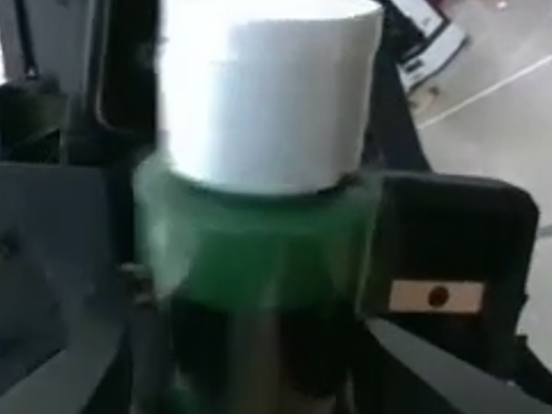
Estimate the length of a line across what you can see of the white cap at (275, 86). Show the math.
True size ≈ 2.6 cm
Opposite edges: (157, 86), (371, 86)
Apparent size = 371 - 157 = 214 px
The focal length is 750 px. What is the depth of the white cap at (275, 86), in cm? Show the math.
Distance from the camera = focal length * true size / apparent size = 750 * 2.6 / 214 = 9.1 cm
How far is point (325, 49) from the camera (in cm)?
8.2
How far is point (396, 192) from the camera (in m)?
0.18
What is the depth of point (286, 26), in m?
0.08
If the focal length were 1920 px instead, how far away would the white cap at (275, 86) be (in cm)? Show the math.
Distance from the camera = focal length * true size / apparent size = 1920 * 2.6 / 214 = 23.3 cm
